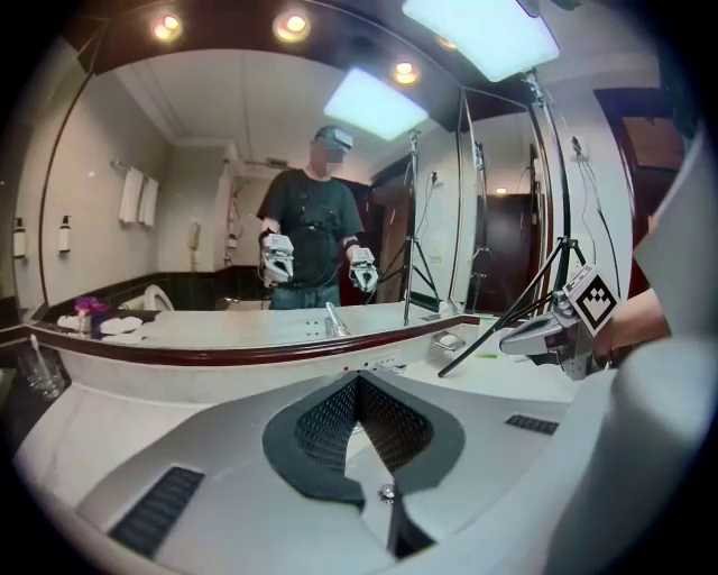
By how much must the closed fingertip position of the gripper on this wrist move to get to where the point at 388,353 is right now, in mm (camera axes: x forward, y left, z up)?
(301, -77, -120)

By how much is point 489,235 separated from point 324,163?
0.904m

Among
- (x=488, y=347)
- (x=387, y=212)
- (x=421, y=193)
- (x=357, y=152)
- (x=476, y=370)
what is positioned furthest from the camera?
(x=387, y=212)

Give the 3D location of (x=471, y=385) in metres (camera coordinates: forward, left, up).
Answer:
(0.369, -0.318, -0.274)

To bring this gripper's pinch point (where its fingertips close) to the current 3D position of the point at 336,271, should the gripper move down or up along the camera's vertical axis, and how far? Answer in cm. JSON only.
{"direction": "up", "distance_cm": 13.6}

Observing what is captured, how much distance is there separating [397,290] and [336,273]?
65.0 centimetres

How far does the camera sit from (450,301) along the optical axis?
83.4cm

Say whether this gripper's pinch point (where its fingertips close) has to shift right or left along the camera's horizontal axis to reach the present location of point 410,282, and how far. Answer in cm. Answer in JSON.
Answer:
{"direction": "right", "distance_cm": 22.3}

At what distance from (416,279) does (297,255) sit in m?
0.779

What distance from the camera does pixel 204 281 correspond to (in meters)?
1.250

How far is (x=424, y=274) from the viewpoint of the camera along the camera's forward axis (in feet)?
2.889

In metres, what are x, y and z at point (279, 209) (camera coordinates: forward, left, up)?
(0.747, 0.369, 0.373)

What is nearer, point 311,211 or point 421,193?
point 311,211

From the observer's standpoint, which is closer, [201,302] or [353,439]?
[353,439]

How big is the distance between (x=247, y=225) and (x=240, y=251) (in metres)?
0.324

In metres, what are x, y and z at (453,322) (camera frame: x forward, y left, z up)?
(0.528, -0.339, -0.129)

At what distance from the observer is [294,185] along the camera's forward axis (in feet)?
2.442

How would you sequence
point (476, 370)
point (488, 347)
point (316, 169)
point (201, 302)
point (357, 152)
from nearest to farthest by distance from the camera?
point (476, 370)
point (488, 347)
point (316, 169)
point (201, 302)
point (357, 152)

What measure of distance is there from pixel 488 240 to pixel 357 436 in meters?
0.968

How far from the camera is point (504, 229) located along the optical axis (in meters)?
0.652

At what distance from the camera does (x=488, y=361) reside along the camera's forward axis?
0.473 m

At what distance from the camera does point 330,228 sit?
86.8 centimetres

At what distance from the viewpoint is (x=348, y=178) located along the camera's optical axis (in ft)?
6.232

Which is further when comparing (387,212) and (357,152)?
(387,212)

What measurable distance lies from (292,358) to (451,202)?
3.618ft

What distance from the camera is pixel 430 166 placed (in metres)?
0.955

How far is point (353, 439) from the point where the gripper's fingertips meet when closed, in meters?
0.248
